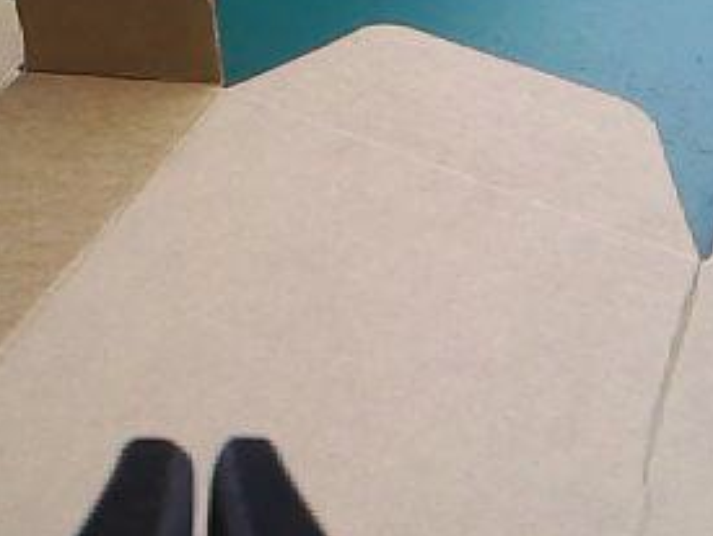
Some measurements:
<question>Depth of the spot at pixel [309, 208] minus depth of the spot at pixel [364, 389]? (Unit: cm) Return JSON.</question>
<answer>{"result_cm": 6.4}</answer>
